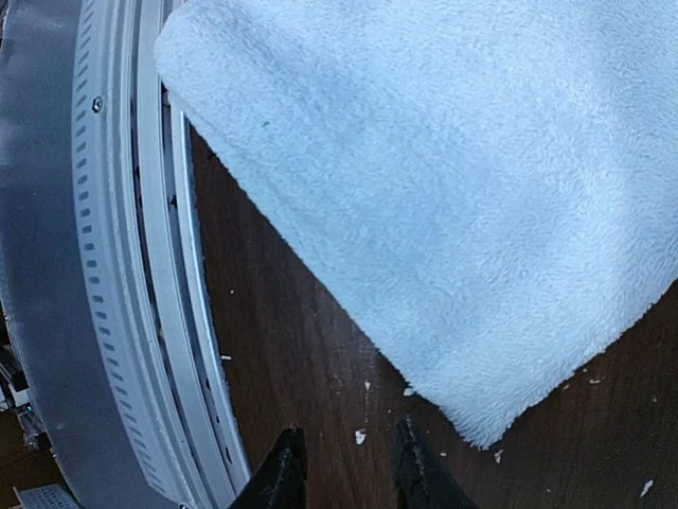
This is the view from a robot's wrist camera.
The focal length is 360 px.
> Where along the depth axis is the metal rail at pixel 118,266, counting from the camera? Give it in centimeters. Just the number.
17.8
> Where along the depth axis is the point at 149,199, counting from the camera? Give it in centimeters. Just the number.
16.0
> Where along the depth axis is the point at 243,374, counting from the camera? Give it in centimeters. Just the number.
14.9
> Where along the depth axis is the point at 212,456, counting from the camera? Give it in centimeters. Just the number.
17.3
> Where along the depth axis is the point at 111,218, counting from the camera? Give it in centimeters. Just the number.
17.5
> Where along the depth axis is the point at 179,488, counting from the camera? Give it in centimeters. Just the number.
19.7
